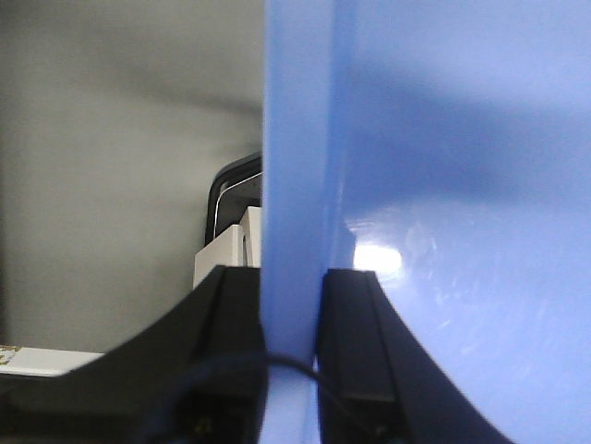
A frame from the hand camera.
is the spot at pixel (366,121) nearer to camera compared to the spot at pixel (90,156) Yes
Assess if the spot at pixel (127,261) is at a larger distance from the camera than the spot at pixel (324,265). Yes
distance from camera to the spot at pixel (500,55)? Give it in metres. Approximately 0.132 m
Does the spot at pixel (400,263) sit beyond the 0.2 m mark from the camera? No
What's the depth of the spot at pixel (368,408) in this frame? Give it in metres. Approximately 0.070 m
Estimate the real-world distance between the spot at pixel (127,261) and the spot at pixel (400,263). Give it in metres. Approximately 0.958 m
